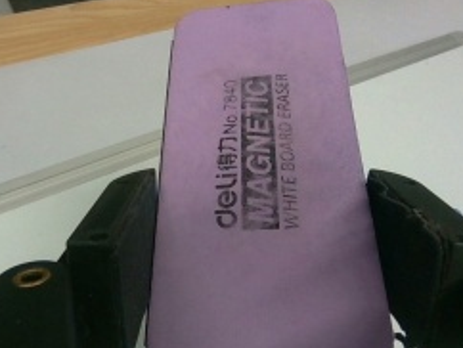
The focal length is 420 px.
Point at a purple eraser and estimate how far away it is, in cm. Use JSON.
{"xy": [270, 318], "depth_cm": 8.7}
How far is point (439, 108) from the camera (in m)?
0.30
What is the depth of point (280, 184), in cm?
9.2
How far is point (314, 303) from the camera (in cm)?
8.7
